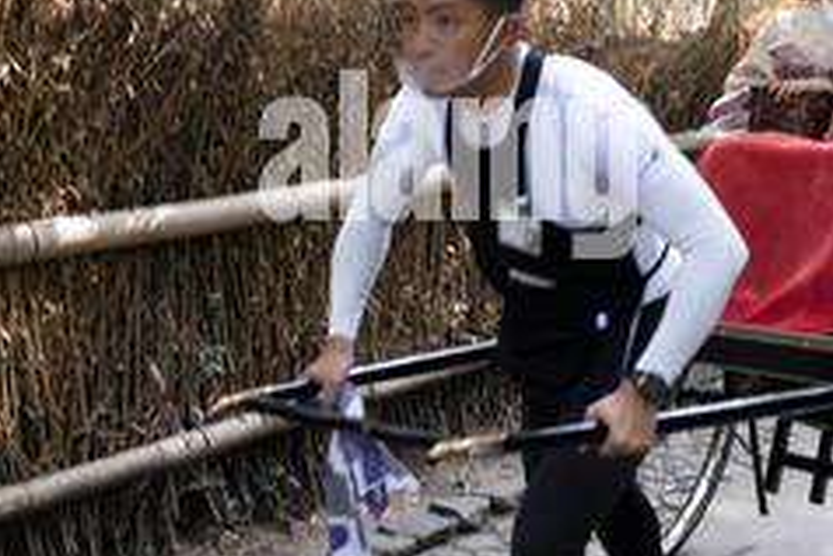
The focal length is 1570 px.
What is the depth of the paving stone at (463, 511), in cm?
437.5
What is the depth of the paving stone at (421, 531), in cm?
422.9
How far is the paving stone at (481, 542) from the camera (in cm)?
422.3
